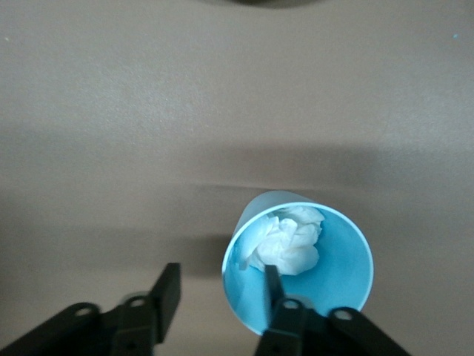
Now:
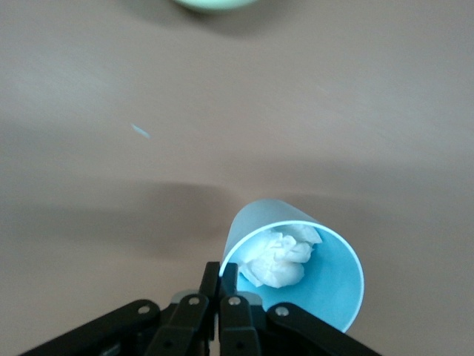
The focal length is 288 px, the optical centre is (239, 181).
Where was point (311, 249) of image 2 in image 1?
moved
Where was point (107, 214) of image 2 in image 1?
[463, 293]
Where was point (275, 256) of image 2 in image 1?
moved
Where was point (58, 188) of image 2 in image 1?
[412, 265]
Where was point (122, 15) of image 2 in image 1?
out of view
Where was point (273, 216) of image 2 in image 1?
moved
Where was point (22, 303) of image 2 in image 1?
out of view
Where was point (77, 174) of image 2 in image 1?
[435, 248]
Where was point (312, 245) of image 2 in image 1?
moved
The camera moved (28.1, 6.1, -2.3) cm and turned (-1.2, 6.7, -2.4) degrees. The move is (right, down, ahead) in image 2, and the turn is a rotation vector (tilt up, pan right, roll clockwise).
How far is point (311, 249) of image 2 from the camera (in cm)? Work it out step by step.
In image 1: it moved, so can't triangulate
Depth by eye ≈ 19.5 cm
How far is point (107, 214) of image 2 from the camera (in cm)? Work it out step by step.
In image 1: (463, 293)
Lens distortion: small
Without the rotation = (463, 293) rotated by (1.2, -6.7, 2.4) degrees = (408, 286)
Disparity in x = 408 - 107 = 301 px
Pixels from centre = 408 - 239 = 169 px
Depth = (focal length * move right - pixels from centre * move ahead) / disparity = (288 * 28.1 - 169 * (-2.3)) / 301 = (8092.8 - (-388.7)) / 301 = 8481.5 / 301 = 28.2 cm
